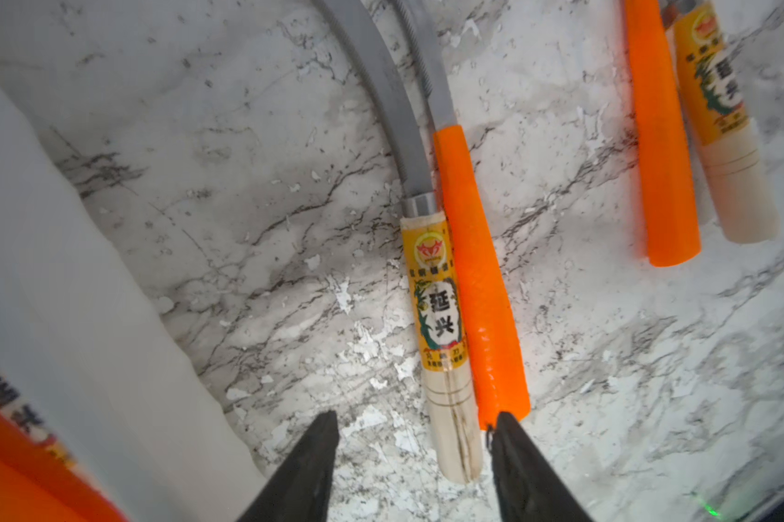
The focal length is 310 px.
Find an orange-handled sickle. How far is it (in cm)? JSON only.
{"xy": [492, 338], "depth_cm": 15.0}
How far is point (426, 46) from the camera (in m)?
0.141
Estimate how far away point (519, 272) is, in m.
0.176
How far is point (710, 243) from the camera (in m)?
0.217
